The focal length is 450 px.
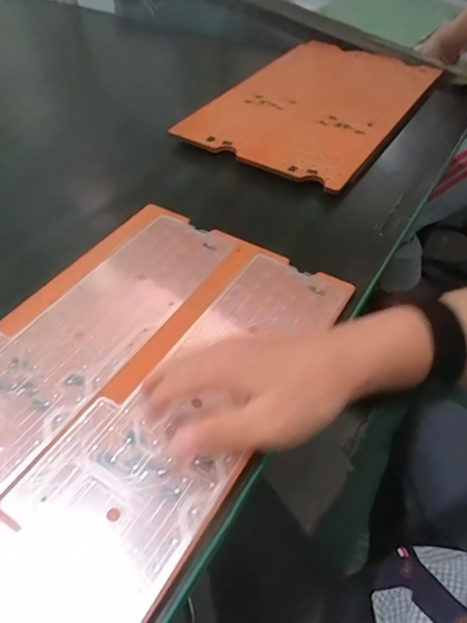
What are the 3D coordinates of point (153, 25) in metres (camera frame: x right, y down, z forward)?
(-0.214, -0.769, 1.216)

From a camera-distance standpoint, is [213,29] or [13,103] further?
[13,103]

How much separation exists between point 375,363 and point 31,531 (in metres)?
0.259

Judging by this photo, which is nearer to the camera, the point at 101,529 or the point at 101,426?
the point at 101,529

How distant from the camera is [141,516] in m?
0.325

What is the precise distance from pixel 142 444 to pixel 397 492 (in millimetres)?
501

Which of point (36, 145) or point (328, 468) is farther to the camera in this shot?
point (36, 145)

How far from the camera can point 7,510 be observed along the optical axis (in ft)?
1.053

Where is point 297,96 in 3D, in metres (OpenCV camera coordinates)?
(0.102, -0.343, 0.722)

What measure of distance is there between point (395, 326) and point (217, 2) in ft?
3.474

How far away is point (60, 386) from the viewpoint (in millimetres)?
393

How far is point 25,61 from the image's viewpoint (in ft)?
6.698

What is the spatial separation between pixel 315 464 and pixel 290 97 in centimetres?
84.6

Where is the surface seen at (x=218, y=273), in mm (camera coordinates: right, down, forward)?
(-16, -41, 488)

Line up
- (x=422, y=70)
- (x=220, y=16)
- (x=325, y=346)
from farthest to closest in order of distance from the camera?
(x=220, y=16) > (x=422, y=70) > (x=325, y=346)

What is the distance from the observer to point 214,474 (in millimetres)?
341

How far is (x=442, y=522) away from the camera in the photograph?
0.624 metres

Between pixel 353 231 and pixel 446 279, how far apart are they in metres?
0.681

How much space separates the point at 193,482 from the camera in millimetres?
338

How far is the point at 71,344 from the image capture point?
42.4cm

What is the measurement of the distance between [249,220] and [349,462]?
0.640m

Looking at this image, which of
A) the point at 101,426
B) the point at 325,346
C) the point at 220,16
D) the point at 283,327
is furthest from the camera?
the point at 220,16

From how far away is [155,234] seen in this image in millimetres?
536
